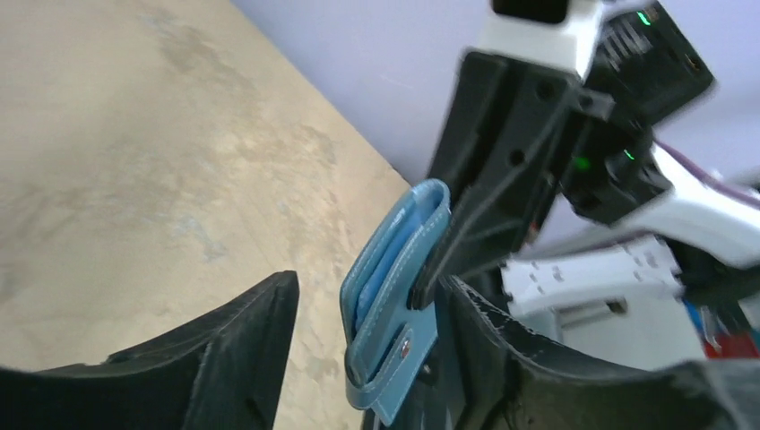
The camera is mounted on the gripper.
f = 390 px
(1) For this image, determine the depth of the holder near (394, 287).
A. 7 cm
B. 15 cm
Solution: B. 15 cm
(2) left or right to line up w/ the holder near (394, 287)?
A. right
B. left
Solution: A. right
